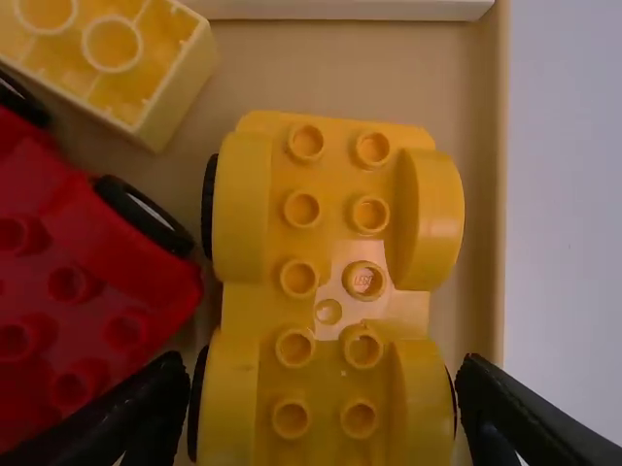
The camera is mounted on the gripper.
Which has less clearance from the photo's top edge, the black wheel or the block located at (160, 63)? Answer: the block
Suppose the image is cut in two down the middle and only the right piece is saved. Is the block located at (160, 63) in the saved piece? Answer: no
